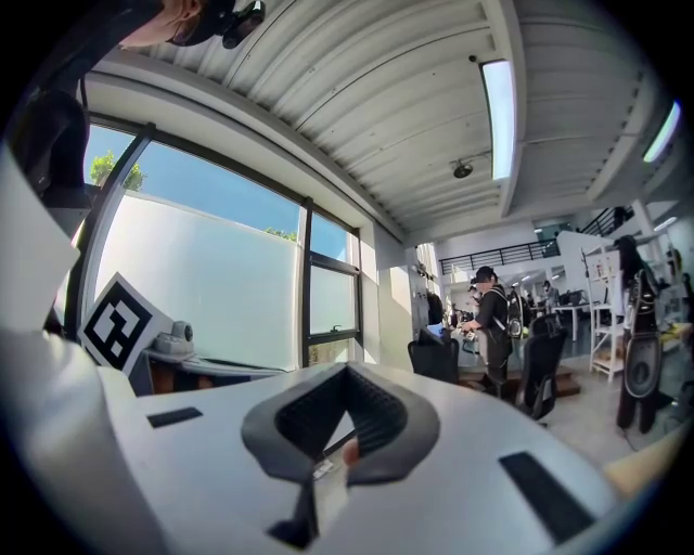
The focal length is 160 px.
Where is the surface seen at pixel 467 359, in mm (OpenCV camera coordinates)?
(2323, 1545, 2564)

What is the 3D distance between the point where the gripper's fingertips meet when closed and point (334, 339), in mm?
1733

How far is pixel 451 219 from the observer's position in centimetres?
240.0

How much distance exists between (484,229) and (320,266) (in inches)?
104.04

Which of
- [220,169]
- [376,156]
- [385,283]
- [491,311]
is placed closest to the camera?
[220,169]

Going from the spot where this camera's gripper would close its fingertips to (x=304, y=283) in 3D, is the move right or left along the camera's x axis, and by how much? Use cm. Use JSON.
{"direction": "left", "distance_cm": 39.2}

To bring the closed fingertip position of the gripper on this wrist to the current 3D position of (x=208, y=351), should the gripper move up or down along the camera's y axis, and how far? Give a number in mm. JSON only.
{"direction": "down", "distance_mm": 441}

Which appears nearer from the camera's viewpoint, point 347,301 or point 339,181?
point 339,181

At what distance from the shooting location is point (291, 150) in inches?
45.26

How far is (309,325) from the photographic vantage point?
4.752ft

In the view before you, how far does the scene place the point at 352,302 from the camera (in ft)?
6.782

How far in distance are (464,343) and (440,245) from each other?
382.0cm

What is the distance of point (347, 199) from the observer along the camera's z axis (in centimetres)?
177.1

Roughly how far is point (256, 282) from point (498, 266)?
666.8 centimetres

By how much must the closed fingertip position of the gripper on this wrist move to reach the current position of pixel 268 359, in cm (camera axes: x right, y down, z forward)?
(-64.7, 60.3, 108.4)

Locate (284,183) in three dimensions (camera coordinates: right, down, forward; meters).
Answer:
(-0.623, -0.947, 1.418)

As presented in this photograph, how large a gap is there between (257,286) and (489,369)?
226.5 centimetres

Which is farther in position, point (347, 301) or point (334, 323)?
point (347, 301)

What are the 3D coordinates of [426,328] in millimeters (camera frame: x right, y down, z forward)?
(756, 474, 1446)

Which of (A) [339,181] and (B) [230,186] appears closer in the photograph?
(B) [230,186]

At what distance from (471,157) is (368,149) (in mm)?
1131

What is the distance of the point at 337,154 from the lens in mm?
1406

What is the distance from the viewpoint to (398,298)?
5.956ft

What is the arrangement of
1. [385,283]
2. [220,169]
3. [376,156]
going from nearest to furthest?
1. [220,169]
2. [376,156]
3. [385,283]

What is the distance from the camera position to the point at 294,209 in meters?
1.591

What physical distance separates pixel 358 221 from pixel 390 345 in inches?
64.15

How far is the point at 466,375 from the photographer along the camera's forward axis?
6.740 ft
